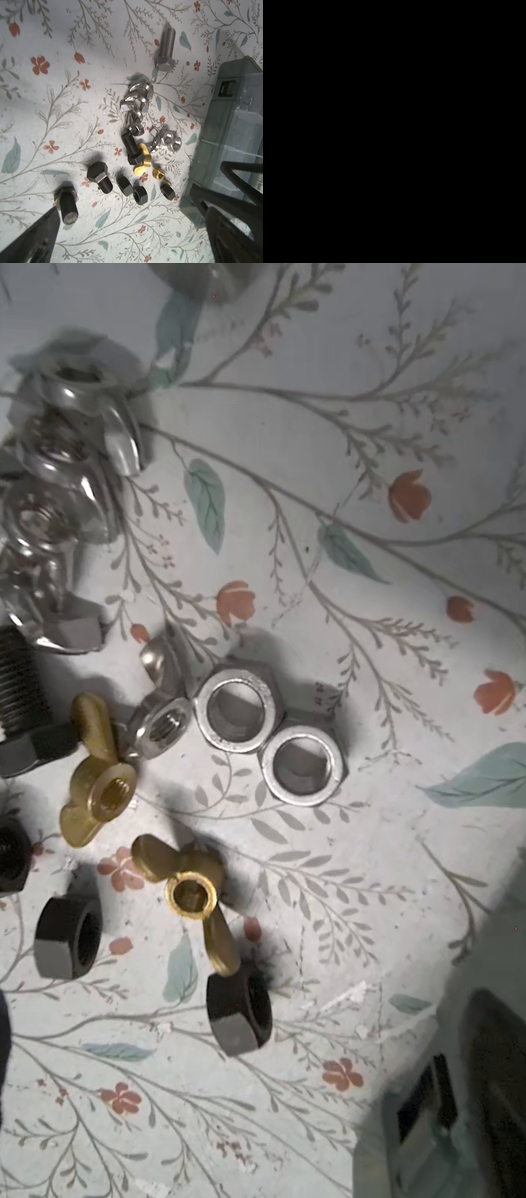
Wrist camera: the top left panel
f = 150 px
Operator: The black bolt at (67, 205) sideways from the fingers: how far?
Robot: Probably 0.068 m left.
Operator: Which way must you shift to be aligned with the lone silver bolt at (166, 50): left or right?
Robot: Confirmed: right.
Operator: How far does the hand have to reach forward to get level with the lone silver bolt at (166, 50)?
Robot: Around 0.165 m forward.
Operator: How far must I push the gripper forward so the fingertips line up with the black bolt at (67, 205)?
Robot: It's 0.047 m.
